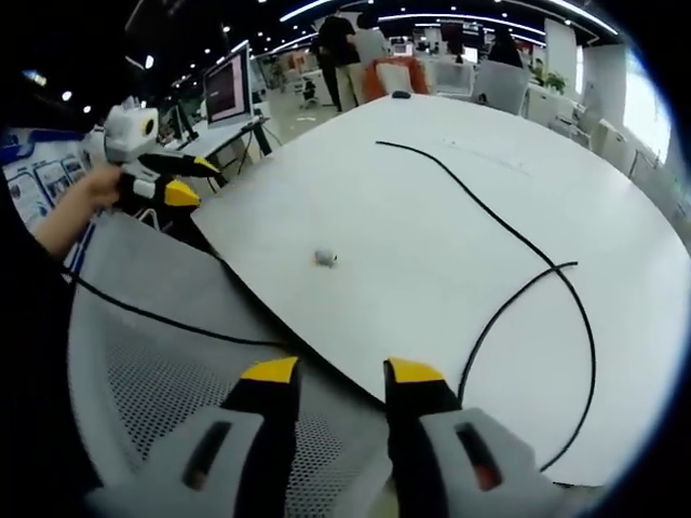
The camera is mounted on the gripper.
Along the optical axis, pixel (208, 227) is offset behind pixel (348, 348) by 0.226 metres.
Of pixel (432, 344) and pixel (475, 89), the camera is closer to pixel (432, 344).
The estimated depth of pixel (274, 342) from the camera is 0.270 metres.
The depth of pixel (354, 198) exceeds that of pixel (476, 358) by 0.212 metres.
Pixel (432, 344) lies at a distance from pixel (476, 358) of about 0.058 metres.
